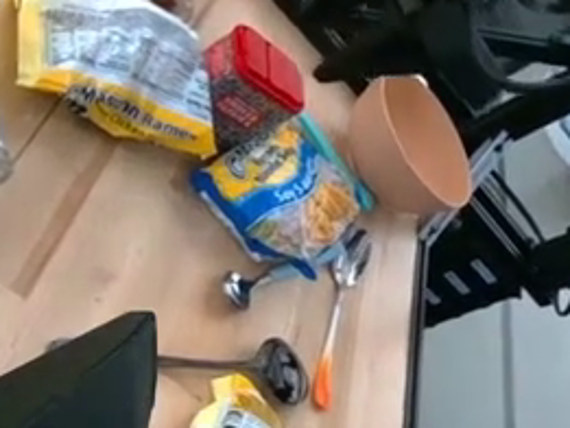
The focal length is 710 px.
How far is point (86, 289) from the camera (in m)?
0.390
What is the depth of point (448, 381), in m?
2.253
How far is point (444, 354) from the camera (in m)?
2.307
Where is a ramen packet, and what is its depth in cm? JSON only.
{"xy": [105, 49], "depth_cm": 41.3}
